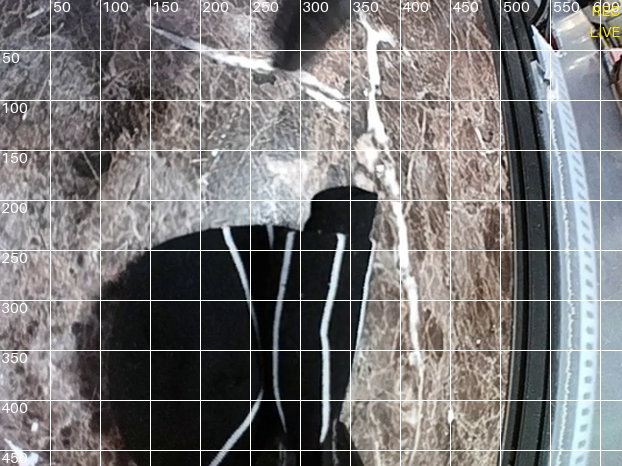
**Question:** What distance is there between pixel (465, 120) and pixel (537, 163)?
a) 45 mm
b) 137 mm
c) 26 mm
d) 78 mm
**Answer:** d) 78 mm

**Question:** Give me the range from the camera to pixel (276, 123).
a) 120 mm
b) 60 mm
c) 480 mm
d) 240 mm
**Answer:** a) 120 mm

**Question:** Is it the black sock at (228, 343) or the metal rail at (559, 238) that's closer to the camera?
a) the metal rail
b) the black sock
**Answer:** b) the black sock

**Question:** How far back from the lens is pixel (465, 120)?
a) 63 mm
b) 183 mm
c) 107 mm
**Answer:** b) 183 mm

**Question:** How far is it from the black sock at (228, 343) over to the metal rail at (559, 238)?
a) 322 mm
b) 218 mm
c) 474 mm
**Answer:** b) 218 mm

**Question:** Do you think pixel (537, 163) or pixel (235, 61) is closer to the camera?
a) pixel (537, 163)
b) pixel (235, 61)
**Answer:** b) pixel (235, 61)

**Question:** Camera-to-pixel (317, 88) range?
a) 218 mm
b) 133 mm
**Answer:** b) 133 mm

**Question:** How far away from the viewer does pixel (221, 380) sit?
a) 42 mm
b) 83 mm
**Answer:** b) 83 mm

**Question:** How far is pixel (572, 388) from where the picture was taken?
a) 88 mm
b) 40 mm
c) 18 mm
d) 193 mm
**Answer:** d) 193 mm

